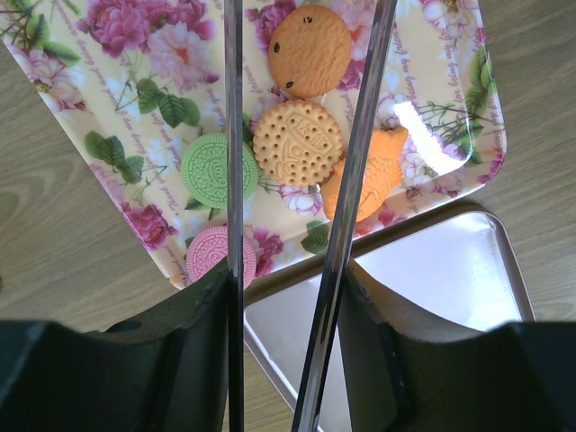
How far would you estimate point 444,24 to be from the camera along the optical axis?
0.18 metres

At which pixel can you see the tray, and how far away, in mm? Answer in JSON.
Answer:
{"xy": [136, 108], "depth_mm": 194}

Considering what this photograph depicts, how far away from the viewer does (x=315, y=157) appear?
0.19m

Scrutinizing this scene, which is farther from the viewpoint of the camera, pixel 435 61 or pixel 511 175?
pixel 511 175

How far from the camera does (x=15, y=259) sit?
0.779ft

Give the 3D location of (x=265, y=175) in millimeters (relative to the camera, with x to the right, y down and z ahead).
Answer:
(-15, -25, 208)

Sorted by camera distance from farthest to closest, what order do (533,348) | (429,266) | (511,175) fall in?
(429,266) → (511,175) → (533,348)

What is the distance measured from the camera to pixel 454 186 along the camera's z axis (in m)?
0.20

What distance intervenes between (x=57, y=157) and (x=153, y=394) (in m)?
0.20

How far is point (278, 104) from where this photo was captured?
0.18m

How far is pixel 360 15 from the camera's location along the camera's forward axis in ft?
0.57

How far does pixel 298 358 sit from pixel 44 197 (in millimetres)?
205

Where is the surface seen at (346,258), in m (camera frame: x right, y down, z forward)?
(0.018, 0.013, 0.118)

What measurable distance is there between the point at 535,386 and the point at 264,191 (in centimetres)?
18.7

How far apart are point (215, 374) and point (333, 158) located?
0.423 ft

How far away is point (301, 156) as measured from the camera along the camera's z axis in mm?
191

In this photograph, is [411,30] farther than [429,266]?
No

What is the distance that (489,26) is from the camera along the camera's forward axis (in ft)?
0.59
